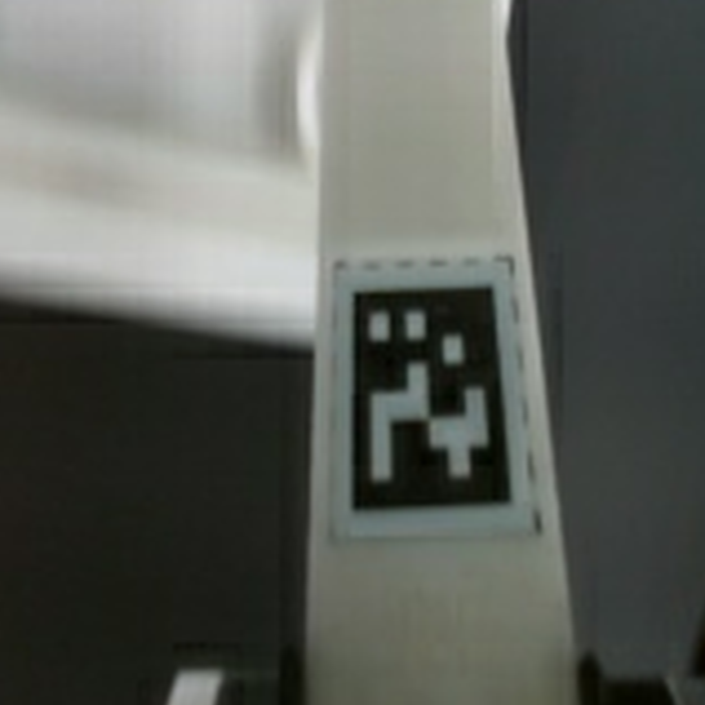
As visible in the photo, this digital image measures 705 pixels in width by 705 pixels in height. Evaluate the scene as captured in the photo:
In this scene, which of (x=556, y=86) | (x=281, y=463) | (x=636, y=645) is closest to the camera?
(x=556, y=86)

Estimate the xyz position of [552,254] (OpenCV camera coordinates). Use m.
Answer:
(0.083, -0.023, 0.286)

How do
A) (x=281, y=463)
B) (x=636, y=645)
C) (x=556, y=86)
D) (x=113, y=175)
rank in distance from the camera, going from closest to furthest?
(x=113, y=175) → (x=556, y=86) → (x=281, y=463) → (x=636, y=645)

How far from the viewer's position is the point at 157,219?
0.241 metres

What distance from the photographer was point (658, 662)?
1.136 ft

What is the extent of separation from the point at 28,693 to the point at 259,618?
101 millimetres

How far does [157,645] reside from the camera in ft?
1.040

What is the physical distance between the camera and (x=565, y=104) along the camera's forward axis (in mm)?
271

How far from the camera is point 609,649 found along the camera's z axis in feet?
1.117

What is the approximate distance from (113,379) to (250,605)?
8.2cm

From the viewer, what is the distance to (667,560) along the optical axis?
0.330 metres

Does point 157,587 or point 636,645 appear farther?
point 636,645

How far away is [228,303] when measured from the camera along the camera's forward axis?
24.9 centimetres

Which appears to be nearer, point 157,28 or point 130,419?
point 157,28

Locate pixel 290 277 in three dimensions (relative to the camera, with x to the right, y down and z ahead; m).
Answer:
(-0.022, -0.015, 0.249)

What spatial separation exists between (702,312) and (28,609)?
0.979ft

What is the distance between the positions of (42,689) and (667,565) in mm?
289

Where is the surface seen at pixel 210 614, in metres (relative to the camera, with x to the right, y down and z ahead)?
(-0.063, 0.065, 0.315)

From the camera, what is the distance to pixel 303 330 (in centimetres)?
25.4

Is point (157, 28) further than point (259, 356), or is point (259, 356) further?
point (259, 356)

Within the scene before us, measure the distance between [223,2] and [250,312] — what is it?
62 mm

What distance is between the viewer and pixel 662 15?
266mm
